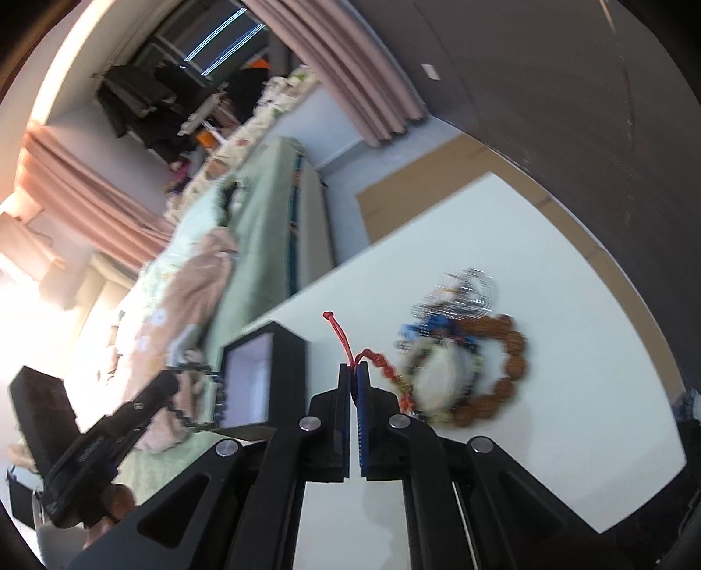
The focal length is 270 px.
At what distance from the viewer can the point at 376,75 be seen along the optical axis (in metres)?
1.117

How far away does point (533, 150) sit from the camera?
61.4cm

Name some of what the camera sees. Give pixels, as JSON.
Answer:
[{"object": "dark bracelet", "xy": [206, 395]}, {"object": "red cord", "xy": [344, 340]}, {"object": "box", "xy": [259, 382]}, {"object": "brown wooden bead bracelet", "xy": [508, 364]}]

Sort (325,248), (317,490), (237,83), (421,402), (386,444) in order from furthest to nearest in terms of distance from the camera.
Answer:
(237,83), (325,248), (317,490), (421,402), (386,444)

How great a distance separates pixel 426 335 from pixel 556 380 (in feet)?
0.355

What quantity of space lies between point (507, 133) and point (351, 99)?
905mm

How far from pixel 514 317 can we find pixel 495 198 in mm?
142

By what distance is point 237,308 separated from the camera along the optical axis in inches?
19.70

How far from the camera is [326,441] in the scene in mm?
77

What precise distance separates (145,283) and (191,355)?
1.032 meters

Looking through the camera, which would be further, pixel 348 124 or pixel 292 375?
pixel 348 124

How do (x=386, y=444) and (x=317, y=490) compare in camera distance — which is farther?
(x=317, y=490)

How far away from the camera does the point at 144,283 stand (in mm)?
1122

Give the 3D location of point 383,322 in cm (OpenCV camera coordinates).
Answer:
(3.3, 2.2, 26.8)

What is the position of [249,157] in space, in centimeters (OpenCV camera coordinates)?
(-66.8, -94.4, 150.1)

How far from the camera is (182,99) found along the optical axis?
64.83 inches

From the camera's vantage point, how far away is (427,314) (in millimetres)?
239

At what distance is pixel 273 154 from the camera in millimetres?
1118
